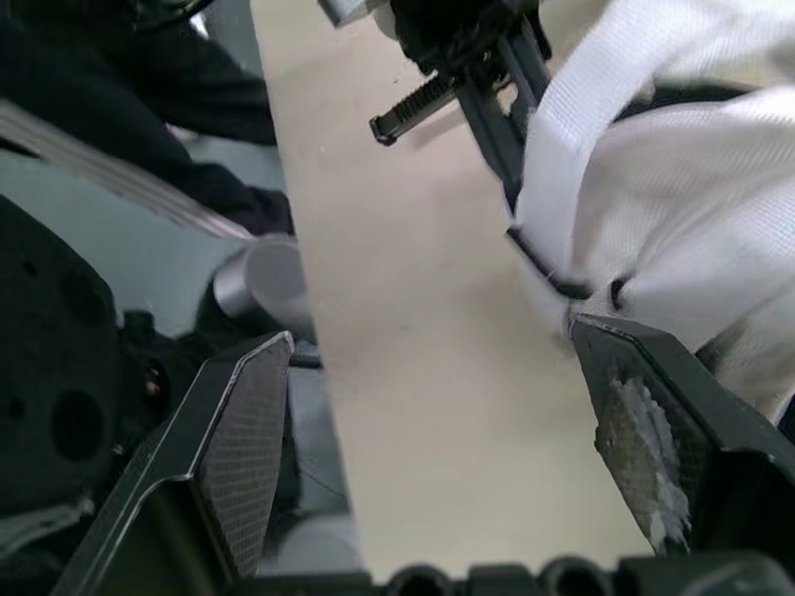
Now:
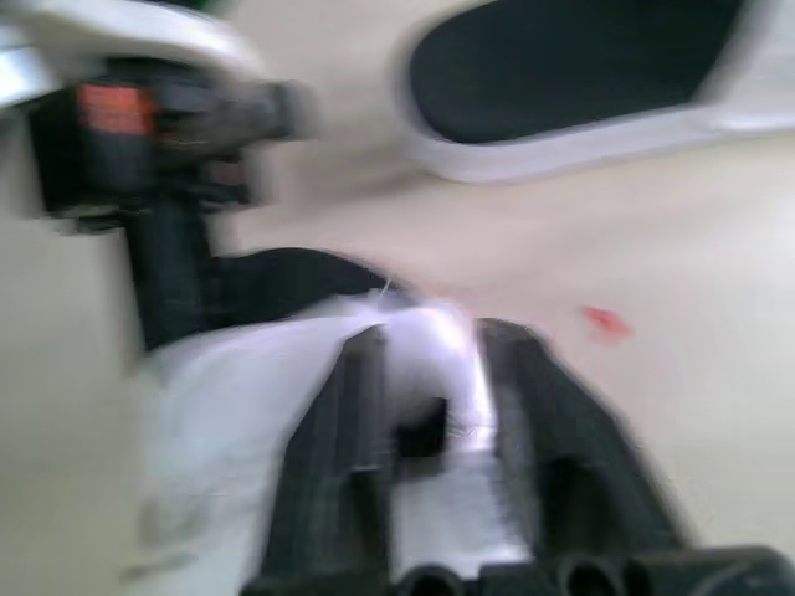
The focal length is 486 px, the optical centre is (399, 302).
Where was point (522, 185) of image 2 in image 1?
out of view
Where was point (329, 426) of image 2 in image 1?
on the gripper
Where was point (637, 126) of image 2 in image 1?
out of view
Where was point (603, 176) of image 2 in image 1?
out of view
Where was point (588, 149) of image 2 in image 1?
out of view
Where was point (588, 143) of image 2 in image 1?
out of view
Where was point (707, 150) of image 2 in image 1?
out of view
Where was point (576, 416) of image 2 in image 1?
on the gripper
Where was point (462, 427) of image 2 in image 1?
out of view
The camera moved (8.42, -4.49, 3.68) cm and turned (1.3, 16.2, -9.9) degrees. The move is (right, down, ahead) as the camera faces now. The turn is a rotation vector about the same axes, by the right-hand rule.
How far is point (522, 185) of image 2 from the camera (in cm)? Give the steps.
In image 1: out of view, so can't triangulate
Estimated depth ≈ 19.0 cm
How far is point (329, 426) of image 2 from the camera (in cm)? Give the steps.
In image 1: it moves with the camera, so can't triangulate
Estimated depth ≈ 7.0 cm
